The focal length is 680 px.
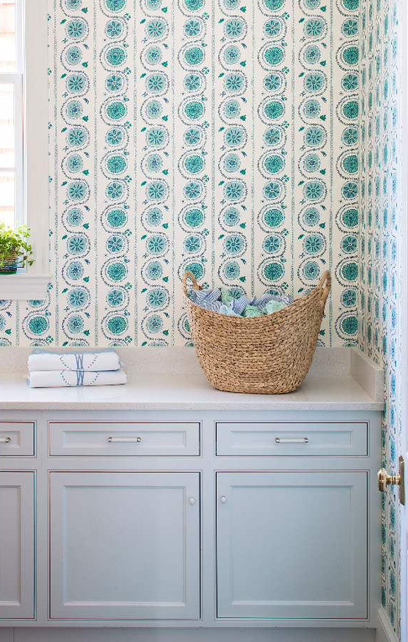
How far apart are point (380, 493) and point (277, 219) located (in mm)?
1133

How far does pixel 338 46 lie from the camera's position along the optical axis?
8.86ft

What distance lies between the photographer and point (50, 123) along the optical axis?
273 centimetres

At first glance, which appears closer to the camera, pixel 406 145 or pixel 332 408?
pixel 406 145

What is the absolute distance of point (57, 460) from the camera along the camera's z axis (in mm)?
2278

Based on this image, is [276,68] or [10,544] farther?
[276,68]

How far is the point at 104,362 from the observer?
8.38ft

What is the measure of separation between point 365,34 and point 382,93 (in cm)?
44

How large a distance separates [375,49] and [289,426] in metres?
1.35

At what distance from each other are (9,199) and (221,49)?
41.1 inches

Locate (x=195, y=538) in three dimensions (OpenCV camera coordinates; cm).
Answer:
(-3, 73, 227)

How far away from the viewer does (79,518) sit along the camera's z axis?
2.28 m

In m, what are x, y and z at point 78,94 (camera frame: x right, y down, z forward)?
(-0.50, -0.90, 2.73)

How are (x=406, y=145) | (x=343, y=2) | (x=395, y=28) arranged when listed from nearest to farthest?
1. (x=406, y=145)
2. (x=395, y=28)
3. (x=343, y=2)

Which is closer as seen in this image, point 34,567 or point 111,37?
point 34,567

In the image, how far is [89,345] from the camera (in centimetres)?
279

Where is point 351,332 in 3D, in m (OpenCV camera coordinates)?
(0.60, 0.05, 2.75)

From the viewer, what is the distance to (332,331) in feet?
9.04

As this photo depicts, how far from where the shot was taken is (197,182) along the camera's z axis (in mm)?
2745

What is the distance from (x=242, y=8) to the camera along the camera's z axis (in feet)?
8.90

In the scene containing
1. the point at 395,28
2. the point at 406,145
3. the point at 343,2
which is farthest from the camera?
the point at 343,2

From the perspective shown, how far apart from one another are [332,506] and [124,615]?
0.79 meters

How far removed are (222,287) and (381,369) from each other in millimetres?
785
